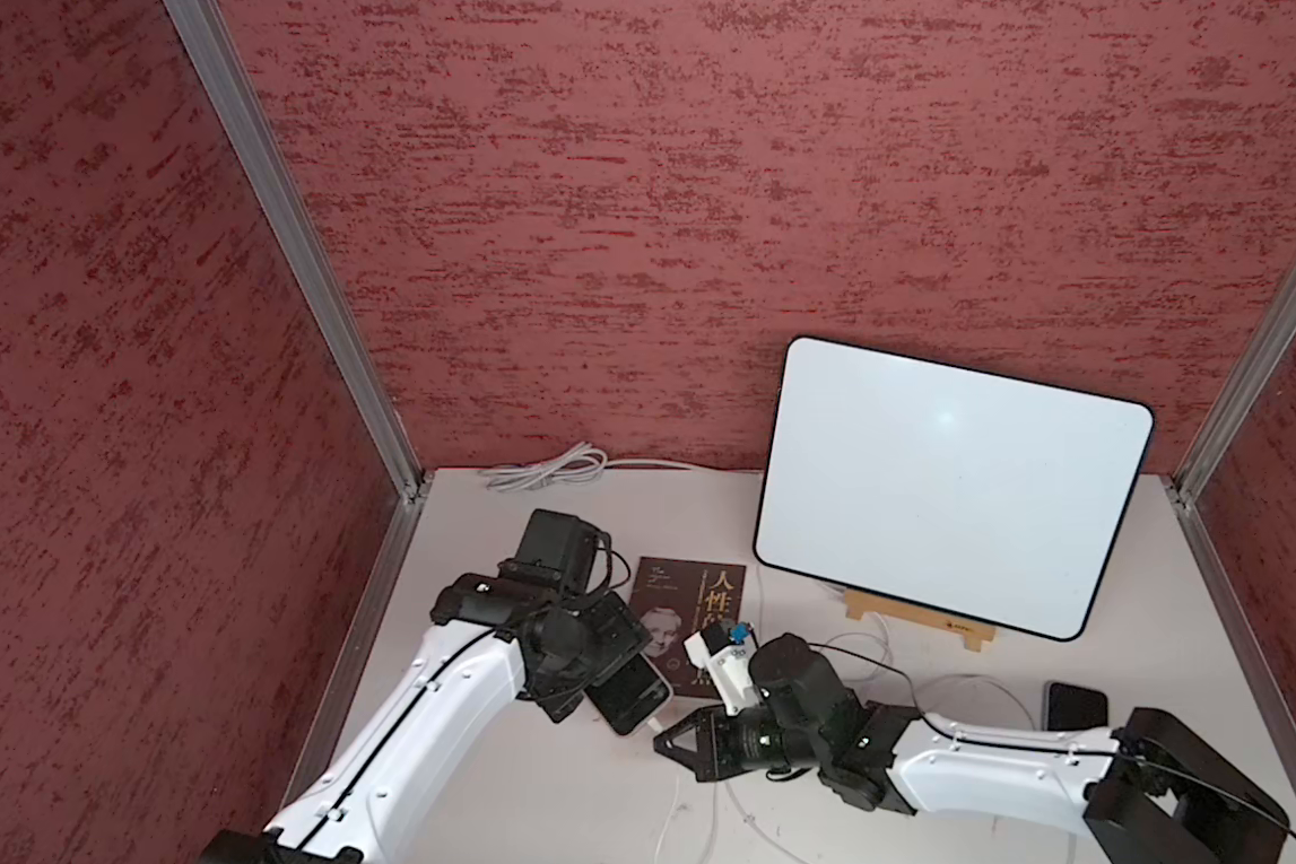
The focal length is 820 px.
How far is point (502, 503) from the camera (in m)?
1.20
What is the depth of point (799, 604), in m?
1.07
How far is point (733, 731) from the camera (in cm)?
75.0
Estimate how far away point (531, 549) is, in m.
0.65
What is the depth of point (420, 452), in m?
1.24
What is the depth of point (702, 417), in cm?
119.0
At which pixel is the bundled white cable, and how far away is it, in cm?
(576, 463), 121.8 cm
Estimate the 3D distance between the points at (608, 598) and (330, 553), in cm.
49.1
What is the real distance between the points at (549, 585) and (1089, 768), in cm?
41.0
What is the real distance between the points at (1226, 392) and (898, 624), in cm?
57.5
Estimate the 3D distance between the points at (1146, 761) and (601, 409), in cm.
87.0
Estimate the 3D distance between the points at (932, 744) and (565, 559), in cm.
32.3
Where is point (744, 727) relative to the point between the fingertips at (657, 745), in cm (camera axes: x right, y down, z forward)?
8.9, -3.4, -7.4
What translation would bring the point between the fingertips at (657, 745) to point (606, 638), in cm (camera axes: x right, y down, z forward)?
-3.8, -11.5, -6.8
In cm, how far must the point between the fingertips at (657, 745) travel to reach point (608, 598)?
15.9
